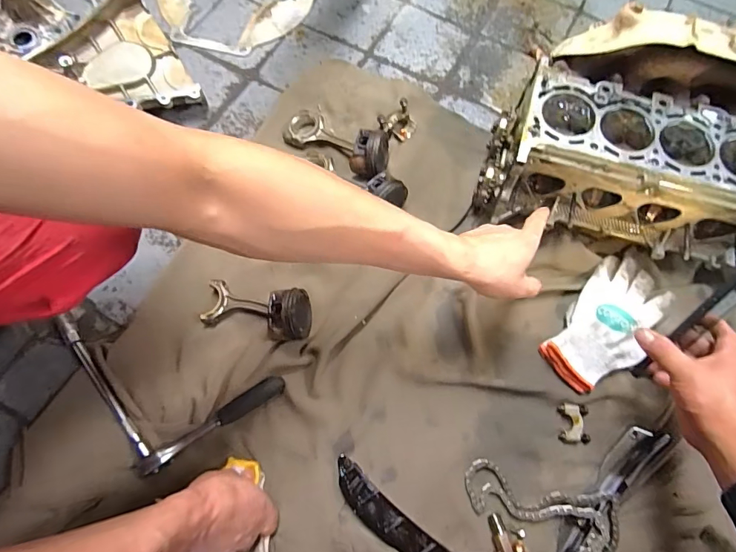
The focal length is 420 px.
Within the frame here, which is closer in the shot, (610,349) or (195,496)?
(195,496)

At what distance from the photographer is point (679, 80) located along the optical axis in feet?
1.656

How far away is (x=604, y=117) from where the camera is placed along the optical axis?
509 mm

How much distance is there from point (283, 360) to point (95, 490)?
254 mm

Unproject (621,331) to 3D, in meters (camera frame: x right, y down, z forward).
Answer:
(0.337, 0.074, 0.535)

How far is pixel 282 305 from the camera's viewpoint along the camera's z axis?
547 mm

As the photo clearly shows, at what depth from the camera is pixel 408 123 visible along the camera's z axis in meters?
0.694

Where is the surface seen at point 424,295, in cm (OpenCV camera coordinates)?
(8.3, 2.9, 60.6)

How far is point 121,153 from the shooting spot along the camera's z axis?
23.4 cm

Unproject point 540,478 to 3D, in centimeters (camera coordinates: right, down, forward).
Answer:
(22.2, 26.1, 52.2)

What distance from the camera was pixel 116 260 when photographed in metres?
0.410

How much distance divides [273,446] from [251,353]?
12.4 cm

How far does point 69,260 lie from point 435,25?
709mm

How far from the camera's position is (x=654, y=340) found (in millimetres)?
421

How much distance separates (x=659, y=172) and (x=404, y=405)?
0.425 meters

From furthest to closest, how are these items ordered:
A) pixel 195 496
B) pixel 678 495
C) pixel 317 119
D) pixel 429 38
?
1. pixel 429 38
2. pixel 317 119
3. pixel 678 495
4. pixel 195 496

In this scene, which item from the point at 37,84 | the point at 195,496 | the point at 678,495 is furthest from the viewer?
the point at 678,495

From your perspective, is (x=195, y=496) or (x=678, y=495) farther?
(x=678, y=495)

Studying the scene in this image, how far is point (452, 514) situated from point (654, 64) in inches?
24.05

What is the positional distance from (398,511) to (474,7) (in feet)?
2.797

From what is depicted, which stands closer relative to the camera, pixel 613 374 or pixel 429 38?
pixel 613 374

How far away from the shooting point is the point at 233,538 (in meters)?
0.441

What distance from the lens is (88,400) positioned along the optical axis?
1.843 ft
